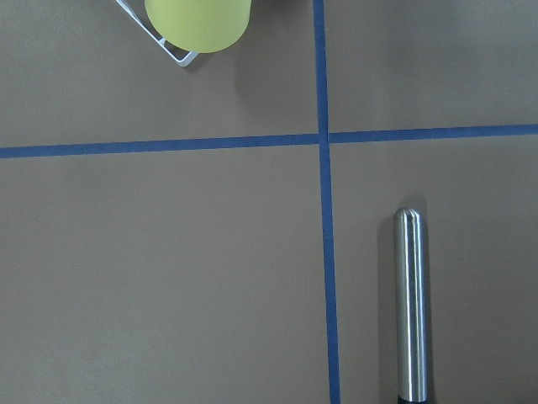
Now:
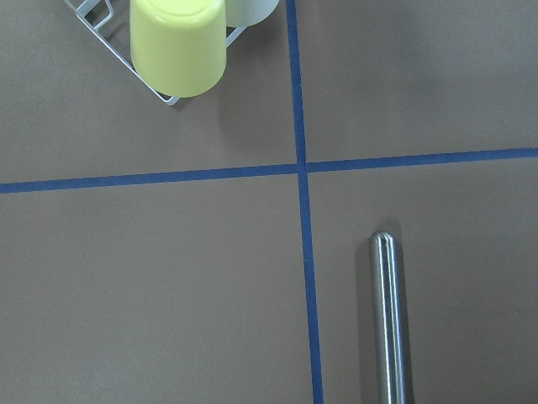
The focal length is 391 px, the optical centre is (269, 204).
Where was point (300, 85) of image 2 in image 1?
[324, 48]
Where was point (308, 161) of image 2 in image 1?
[330, 131]
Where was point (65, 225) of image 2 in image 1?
[68, 194]
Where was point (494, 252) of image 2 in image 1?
[524, 233]
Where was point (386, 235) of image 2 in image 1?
[412, 211]
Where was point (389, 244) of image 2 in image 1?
[416, 221]
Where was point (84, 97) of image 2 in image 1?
[89, 55]
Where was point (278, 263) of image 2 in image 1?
[296, 240]
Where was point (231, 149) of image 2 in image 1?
[248, 116]
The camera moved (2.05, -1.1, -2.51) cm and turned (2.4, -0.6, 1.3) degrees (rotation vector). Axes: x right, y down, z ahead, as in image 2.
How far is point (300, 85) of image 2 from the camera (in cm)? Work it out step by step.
Same point in image 1: (324, 48)
Lens distortion: small
Corrected for the turn = (324, 48) rotated by (-2.4, 0.6, -1.3) degrees = (324, 65)
Parallax in x = 324 − 300 = 24 px
Pixels from centre = 324 − 269 = 55 px
Depth = (focal length × move right − pixels from centre × move ahead) / parallax = (391 × 2.05 − 55 × (-2.51)) / 24 = (801.55 − (-138.05)) / 24 = 939.6 / 24 = 39.1 cm
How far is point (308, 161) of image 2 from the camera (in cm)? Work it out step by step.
Same point in image 1: (330, 131)
Lens distortion: small
Corrected for the turn = (330, 131) rotated by (-2.4, 0.6, -1.3) degrees = (332, 146)
Parallax in x = 332 − 308 = 24 px
Pixels from centre = 332 − 269 = 63 px
Depth = (focal length × move right − pixels from centre × move ahead) / parallax = (391 × 2.05 − 63 × (-2.51)) / 24 = (801.55 − (-158.13)) / 24 = 959.68 / 24 = 40.0 cm
